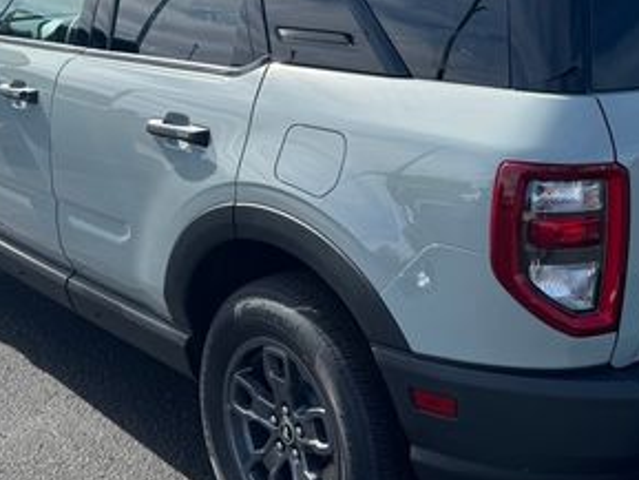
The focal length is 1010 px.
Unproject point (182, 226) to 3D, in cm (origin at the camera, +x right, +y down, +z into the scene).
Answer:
(-38, -4, 289)

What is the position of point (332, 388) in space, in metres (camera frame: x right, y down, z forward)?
(0.03, 0.36, 2.47)

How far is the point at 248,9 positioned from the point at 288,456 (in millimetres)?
1226

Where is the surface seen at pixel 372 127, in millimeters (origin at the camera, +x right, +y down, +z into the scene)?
(122, -257, 2285)

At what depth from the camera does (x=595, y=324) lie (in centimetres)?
211

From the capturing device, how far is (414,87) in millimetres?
2256

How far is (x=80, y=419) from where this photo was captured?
3.74 metres

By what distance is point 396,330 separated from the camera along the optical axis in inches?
90.4

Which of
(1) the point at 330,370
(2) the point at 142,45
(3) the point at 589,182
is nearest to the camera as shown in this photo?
(3) the point at 589,182

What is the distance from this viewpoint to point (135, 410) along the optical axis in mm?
3803

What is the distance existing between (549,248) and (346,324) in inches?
25.0

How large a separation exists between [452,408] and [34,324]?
284cm

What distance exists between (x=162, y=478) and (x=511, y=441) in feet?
4.95

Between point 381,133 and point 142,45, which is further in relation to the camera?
point 142,45

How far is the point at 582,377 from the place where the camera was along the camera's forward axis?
2142mm

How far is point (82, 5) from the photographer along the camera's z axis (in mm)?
3491

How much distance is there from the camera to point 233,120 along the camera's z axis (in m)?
2.68

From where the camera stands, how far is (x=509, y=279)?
209cm

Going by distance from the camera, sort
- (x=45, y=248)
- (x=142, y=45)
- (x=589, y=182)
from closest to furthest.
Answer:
(x=589, y=182) → (x=142, y=45) → (x=45, y=248)

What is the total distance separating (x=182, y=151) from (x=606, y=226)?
1.29 meters

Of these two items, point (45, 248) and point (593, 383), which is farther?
point (45, 248)

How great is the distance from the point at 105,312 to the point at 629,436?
6.14 feet

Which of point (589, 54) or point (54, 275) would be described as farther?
point (54, 275)
